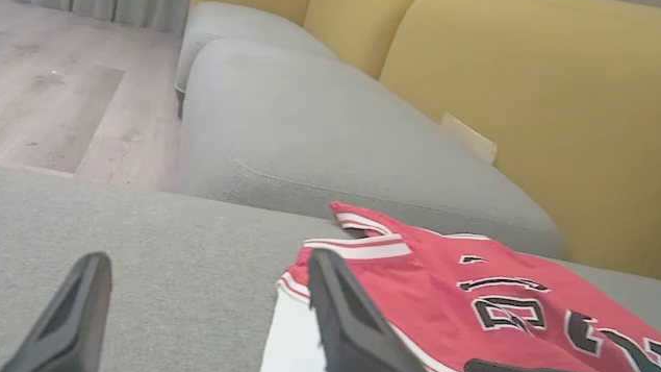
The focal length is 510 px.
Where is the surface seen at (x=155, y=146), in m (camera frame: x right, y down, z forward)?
(-0.543, -0.128, 1.542)

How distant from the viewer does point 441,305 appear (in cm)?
38.6

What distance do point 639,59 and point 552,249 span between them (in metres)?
0.32

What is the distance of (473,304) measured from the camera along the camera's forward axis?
1.282 ft

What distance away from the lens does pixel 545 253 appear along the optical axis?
0.85 metres

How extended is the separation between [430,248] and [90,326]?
16.39 inches

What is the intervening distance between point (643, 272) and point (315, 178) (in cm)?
49.5

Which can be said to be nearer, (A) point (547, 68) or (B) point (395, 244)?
(B) point (395, 244)

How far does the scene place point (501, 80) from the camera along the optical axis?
3.904ft

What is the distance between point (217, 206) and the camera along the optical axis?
1.549 feet

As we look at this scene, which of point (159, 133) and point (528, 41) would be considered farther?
point (159, 133)

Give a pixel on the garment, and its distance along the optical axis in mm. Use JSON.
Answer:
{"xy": [477, 298], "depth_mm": 398}

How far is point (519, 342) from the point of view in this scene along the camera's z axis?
0.36 m

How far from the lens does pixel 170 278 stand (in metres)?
0.33

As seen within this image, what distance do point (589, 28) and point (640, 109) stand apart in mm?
226

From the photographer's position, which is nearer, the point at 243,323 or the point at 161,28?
the point at 243,323

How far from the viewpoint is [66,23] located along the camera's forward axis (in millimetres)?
2947

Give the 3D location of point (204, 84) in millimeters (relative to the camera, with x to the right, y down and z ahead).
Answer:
(-292, -238, 1179)
